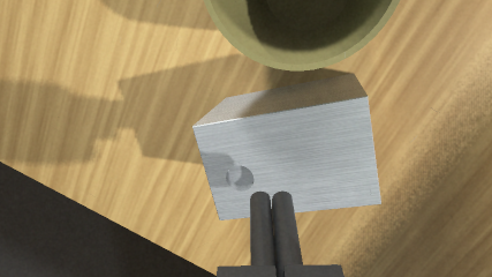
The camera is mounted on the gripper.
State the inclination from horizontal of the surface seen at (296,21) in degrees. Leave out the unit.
1

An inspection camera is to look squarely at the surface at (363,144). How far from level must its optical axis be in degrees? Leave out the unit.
90

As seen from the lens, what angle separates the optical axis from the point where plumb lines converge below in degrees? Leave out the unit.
23

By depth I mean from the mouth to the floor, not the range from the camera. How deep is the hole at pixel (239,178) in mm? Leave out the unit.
7

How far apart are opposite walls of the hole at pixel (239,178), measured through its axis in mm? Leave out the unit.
16

